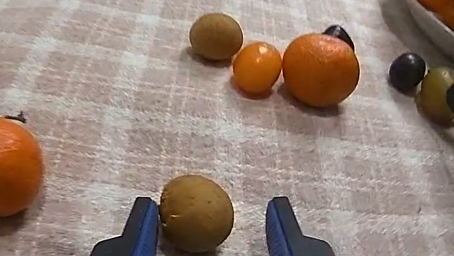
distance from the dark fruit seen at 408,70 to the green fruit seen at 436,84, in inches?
approx 0.8 inches
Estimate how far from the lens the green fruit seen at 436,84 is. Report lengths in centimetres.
About 19.9 centimetres.
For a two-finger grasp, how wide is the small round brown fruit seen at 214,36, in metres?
About 0.028 metres across.
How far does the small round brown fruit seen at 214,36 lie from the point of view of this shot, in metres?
0.194 metres or so.
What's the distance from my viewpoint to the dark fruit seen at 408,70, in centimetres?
Roughly 21.4 centimetres from the viewpoint.
